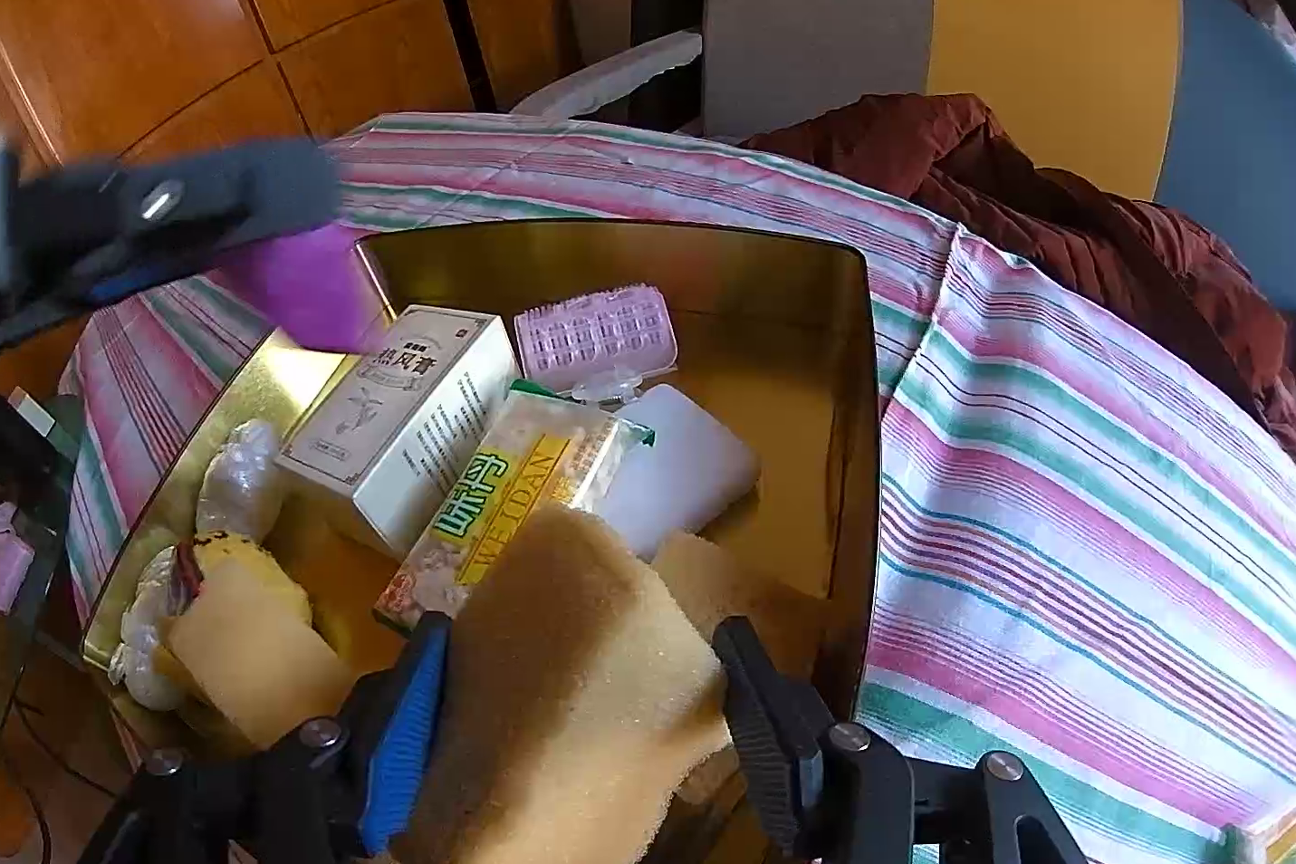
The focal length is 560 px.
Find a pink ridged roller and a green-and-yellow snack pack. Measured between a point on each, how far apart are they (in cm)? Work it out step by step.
Pink ridged roller: at (594, 339), depth ≈ 22.1 cm
Green-and-yellow snack pack: at (510, 499), depth ≈ 17.2 cm
Offset in the image plane ≈ 6.9 cm
Depth offset = 22.1 − 17.2 = 4.9 cm
Distance = √(offset in the image plane² + depth offset²) = √(6.9² + 4.9²) = 8.5 cm
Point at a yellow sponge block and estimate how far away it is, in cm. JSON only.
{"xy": [251, 641], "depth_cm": 12.5}
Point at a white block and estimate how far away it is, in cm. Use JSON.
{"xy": [684, 467], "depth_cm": 19.3}
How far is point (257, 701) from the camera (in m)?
0.118
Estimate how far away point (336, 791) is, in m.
0.066
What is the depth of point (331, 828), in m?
0.057
